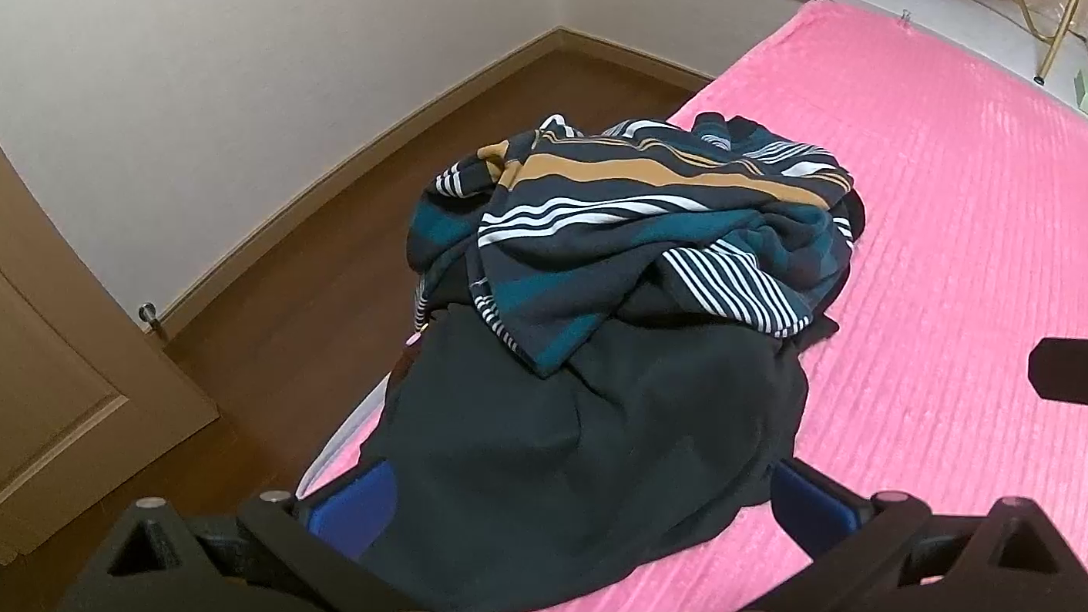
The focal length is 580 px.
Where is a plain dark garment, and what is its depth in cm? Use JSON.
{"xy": [580, 457], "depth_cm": 45.1}
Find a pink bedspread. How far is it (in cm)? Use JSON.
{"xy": [981, 264], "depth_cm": 61.5}
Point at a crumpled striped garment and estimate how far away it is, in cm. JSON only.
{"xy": [642, 233], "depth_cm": 44.2}
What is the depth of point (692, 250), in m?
0.444
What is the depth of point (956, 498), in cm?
47.1
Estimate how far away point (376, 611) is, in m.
0.066
